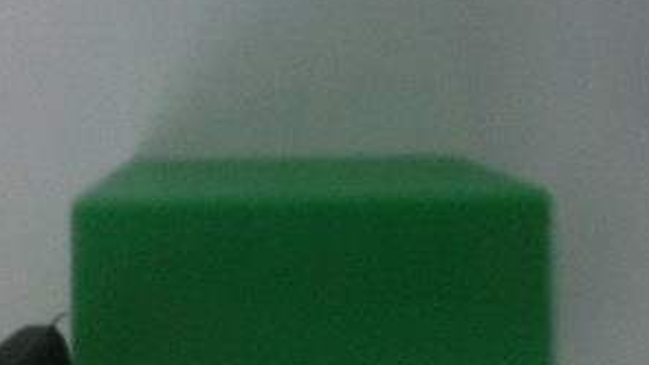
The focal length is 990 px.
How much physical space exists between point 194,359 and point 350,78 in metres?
0.076

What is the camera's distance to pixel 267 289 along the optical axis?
110 mm

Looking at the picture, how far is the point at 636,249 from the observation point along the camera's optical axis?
0.182m

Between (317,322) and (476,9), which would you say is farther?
(476,9)

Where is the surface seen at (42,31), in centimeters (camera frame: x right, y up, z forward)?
(-4.7, 2.5, 16.6)

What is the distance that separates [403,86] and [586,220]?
0.136 ft

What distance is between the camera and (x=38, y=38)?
0.166 m

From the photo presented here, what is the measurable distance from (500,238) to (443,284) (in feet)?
0.123

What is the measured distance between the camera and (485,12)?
0.176m

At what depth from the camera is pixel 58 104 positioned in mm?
167

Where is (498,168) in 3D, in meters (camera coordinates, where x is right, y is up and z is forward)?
(0.031, 0.003, 0.177)

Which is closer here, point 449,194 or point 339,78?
point 449,194

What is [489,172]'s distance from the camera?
0.172 m

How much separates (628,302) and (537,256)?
4.0 centimetres

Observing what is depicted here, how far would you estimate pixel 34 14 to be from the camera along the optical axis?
166 millimetres

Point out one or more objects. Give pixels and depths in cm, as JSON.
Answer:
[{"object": "green cube", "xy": [311, 339], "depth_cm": 11.1}]

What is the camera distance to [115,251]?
109mm
